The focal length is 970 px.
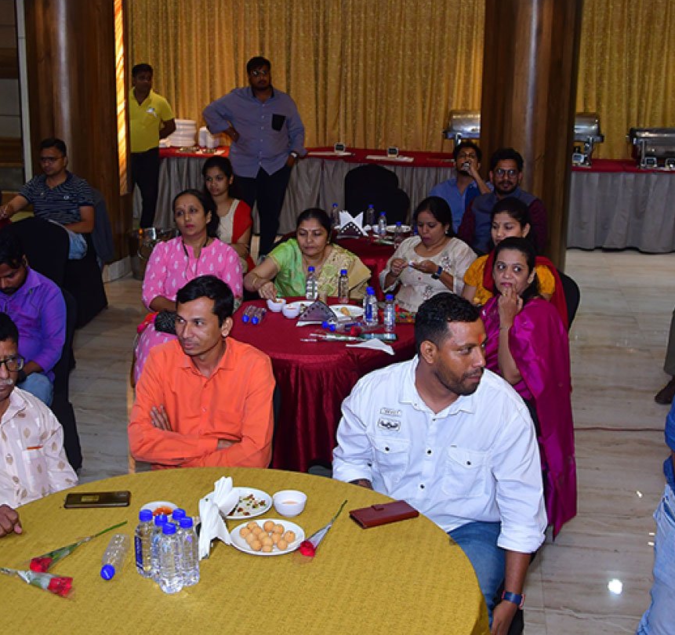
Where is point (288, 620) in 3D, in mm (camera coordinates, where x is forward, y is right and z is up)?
(1937, -98, -603)

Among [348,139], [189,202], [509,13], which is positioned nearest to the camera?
[189,202]

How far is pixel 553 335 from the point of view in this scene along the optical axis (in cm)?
360

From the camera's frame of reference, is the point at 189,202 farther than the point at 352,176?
No

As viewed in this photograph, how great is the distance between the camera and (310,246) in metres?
4.74

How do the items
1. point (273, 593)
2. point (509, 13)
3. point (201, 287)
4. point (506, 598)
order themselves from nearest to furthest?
point (273, 593) → point (506, 598) → point (201, 287) → point (509, 13)

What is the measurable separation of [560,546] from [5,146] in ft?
33.0

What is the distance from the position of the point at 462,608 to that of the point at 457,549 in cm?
25

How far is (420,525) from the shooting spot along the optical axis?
235 cm

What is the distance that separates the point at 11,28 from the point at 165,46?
1.94 meters

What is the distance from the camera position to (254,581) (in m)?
2.08

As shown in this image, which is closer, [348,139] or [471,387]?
[471,387]

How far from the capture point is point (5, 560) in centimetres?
217

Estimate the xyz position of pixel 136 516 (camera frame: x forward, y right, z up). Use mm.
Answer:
(2361, -491, -484)

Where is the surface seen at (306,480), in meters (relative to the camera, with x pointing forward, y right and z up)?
(2.58, -0.08, -0.43)

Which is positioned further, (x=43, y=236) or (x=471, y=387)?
(x=43, y=236)

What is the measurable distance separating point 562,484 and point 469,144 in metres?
3.73

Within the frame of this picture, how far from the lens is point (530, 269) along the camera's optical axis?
383cm

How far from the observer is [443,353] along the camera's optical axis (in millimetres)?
2650

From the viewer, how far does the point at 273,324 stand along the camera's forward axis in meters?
4.24

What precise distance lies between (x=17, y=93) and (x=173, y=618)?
1109cm

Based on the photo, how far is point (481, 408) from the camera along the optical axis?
8.82 feet

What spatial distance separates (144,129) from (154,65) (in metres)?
3.88
